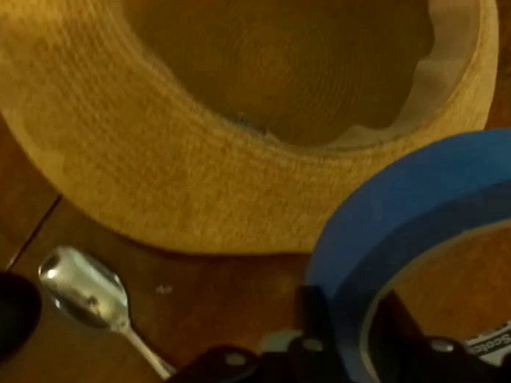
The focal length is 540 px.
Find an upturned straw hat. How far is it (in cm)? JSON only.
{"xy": [212, 184], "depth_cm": 26.1}
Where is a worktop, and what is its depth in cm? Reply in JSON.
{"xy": [212, 301], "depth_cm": 36.9}
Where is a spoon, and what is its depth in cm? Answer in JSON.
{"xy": [87, 290], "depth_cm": 34.4}
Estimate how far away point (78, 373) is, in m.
0.358
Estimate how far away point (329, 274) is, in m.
0.153
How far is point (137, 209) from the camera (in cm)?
26.9
